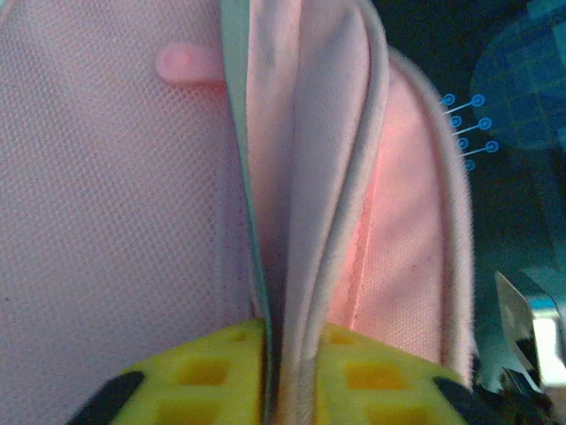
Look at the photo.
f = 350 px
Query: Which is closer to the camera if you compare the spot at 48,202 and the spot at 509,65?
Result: the spot at 48,202
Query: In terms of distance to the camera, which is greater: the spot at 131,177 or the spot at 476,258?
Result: the spot at 476,258
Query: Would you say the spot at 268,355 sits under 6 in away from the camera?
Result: yes
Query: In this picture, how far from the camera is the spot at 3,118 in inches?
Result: 5.1 in
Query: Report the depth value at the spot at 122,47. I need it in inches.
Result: 5.1 in
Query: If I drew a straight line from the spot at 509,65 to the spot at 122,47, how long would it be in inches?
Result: 21.3 in
